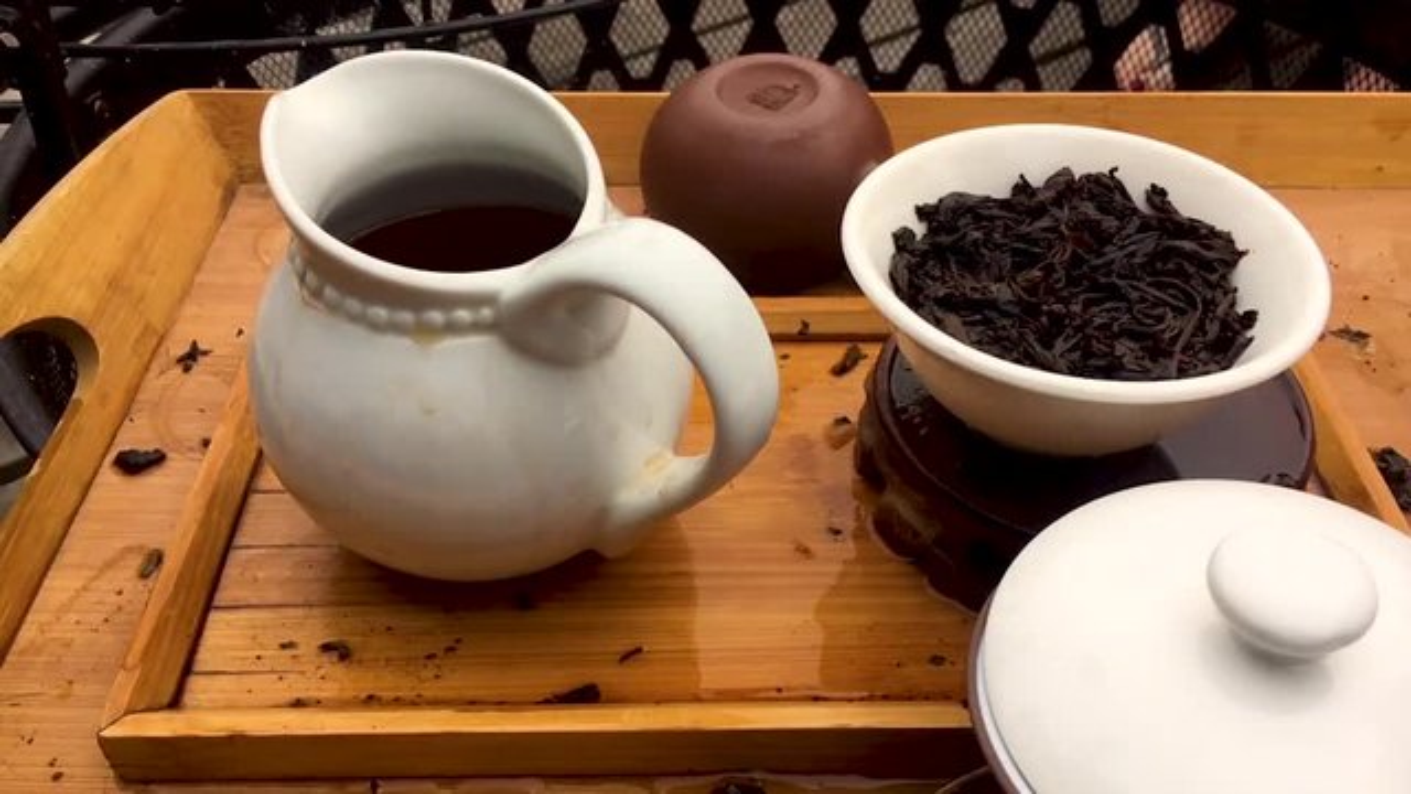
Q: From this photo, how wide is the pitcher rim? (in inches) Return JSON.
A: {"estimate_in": 2.5}
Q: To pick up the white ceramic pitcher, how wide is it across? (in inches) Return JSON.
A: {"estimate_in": 4.5}
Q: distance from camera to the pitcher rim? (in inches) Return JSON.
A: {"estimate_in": 16.6}
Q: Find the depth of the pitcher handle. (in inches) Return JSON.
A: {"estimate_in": 16.2}
